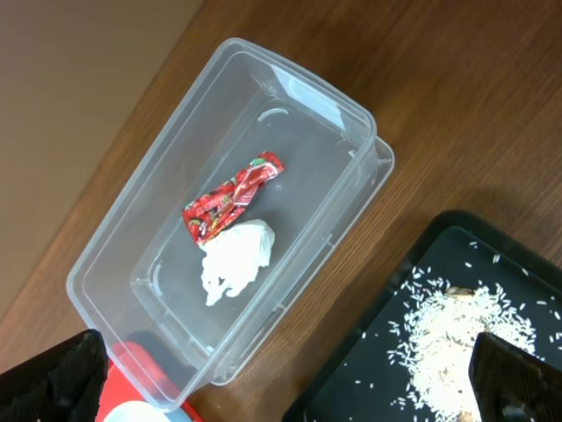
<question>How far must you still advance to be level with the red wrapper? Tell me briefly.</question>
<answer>32.4 cm.</answer>
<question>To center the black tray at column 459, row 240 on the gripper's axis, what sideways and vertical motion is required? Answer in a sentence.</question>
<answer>It's 16.0 cm right and 10.4 cm down.</answer>
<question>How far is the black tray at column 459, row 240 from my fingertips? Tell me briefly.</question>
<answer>Around 30.8 cm, I'd say.</answer>
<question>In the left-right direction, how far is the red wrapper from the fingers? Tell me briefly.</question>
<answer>Probably 8.6 cm left.</answer>
